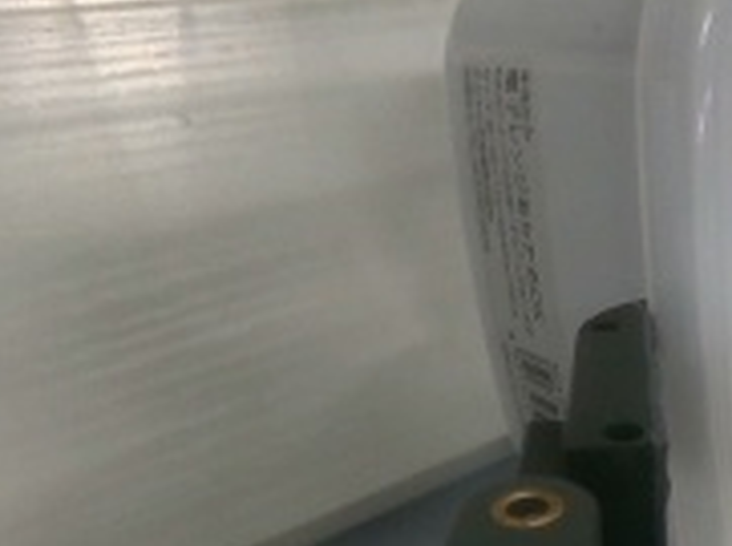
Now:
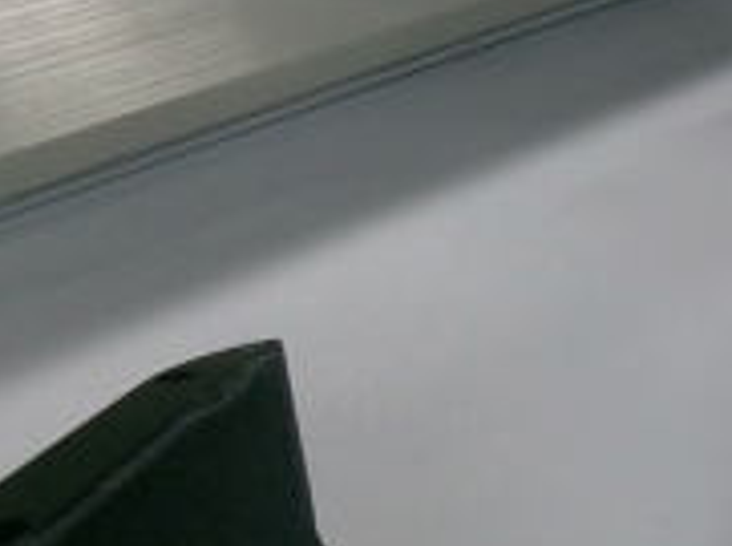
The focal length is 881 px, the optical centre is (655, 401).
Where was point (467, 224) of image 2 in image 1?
out of view
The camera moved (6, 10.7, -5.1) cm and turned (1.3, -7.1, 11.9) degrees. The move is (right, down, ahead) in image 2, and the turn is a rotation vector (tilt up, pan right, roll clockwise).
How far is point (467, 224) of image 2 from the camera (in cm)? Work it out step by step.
Match in image 1: out of view, so can't triangulate
Depth: about 20.3 cm
